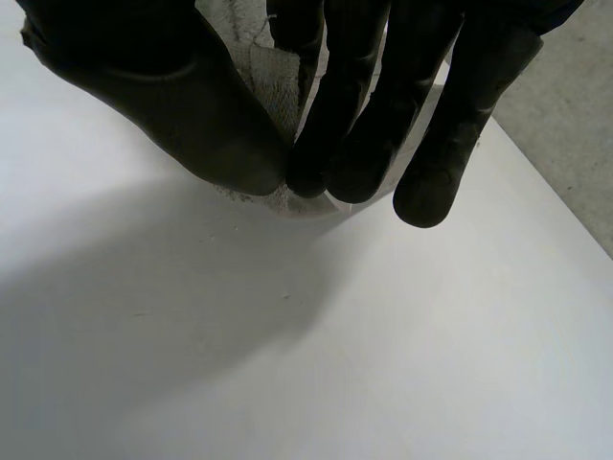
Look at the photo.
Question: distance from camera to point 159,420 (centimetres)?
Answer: approximately 12.0 centimetres

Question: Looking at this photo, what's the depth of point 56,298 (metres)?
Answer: approximately 0.121 metres

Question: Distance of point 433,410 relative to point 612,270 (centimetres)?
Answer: approximately 48.4 centimetres

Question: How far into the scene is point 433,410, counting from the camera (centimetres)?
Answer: approximately 18.8 centimetres

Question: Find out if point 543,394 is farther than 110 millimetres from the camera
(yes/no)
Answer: yes

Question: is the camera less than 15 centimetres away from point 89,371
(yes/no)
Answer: yes

